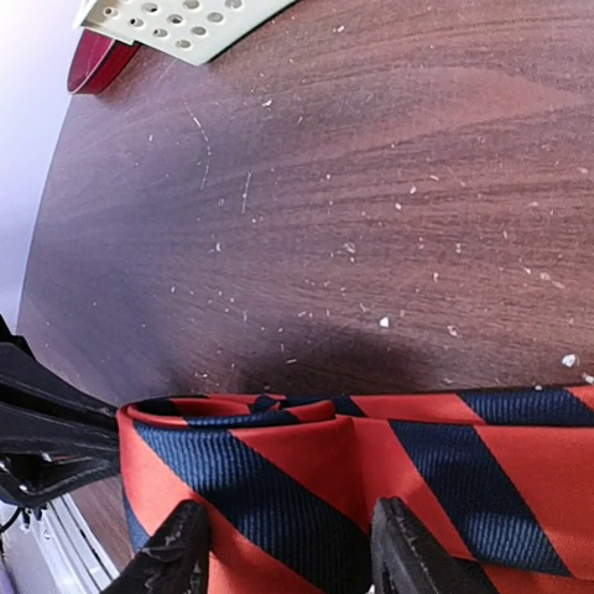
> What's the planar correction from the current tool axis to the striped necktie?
5.7 cm to the right / 1.6 cm up
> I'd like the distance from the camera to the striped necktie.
7.6 cm
